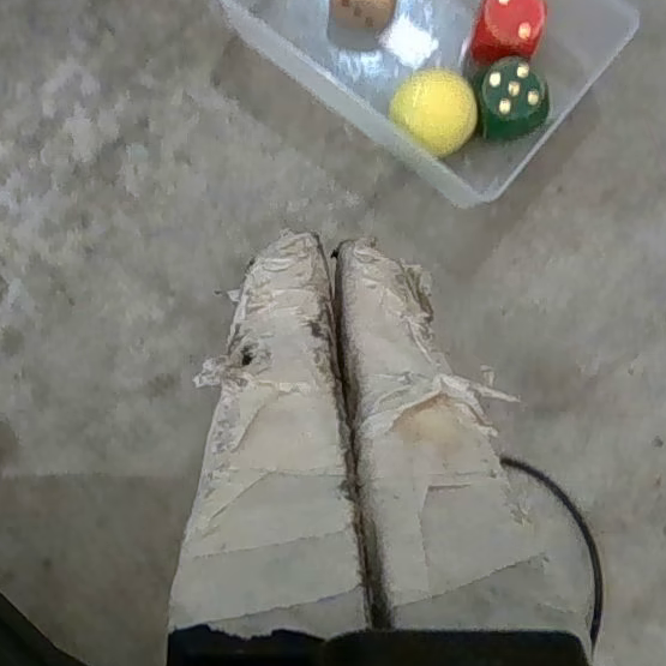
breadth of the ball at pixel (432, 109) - 0.063 meters.
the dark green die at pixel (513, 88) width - 0.050 meters.
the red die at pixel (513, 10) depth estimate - 0.570 meters.
